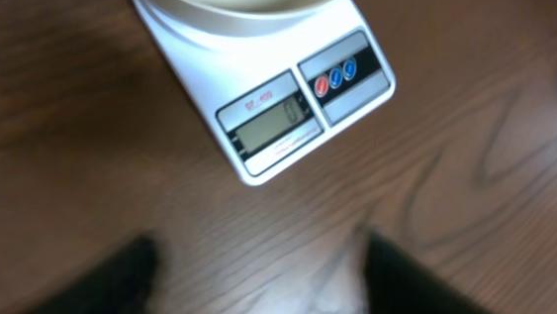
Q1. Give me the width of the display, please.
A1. 1.9 centimeters

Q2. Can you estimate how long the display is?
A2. 5.1 centimeters

